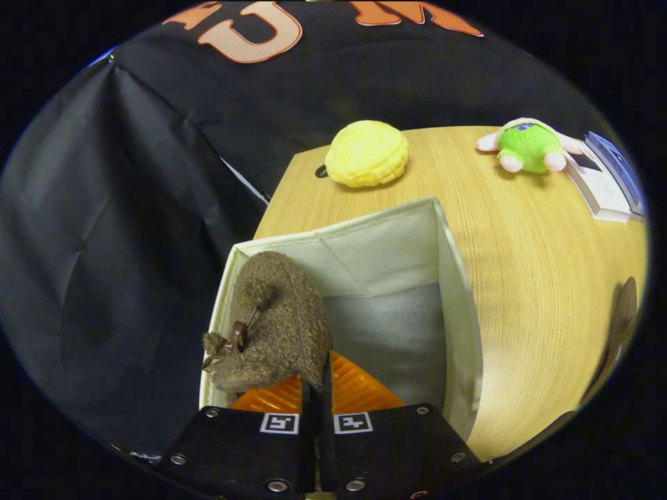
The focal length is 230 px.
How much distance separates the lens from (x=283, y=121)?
0.63 metres

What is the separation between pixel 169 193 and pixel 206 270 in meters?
0.36

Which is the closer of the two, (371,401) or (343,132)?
(371,401)

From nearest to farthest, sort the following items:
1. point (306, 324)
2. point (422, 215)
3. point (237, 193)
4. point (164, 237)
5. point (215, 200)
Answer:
point (306, 324), point (422, 215), point (164, 237), point (215, 200), point (237, 193)

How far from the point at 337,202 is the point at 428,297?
288 millimetres

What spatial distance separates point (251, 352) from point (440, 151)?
0.52 meters

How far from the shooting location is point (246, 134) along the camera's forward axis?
68.2cm

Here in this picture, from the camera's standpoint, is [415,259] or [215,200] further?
[215,200]

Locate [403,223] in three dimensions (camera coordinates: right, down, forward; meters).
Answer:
(0.051, -0.022, 0.160)

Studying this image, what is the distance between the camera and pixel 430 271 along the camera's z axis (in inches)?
8.49

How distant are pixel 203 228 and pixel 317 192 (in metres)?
0.53

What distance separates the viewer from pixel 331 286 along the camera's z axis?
0.842ft

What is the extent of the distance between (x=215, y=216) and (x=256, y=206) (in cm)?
21.7

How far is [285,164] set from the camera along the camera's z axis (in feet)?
2.64

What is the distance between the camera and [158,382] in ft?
1.62

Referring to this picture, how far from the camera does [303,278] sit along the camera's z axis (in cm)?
15.3

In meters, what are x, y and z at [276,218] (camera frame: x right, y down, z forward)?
(-0.131, -0.084, 0.508)

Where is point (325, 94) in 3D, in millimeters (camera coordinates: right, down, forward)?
(-12, -517, 512)

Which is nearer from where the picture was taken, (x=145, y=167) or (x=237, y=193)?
(x=145, y=167)

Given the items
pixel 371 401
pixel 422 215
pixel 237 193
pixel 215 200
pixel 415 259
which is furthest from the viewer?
pixel 237 193

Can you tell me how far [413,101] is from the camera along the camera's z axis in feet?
1.52

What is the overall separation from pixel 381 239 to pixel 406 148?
0.941 feet

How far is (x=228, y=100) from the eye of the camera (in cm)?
54.5
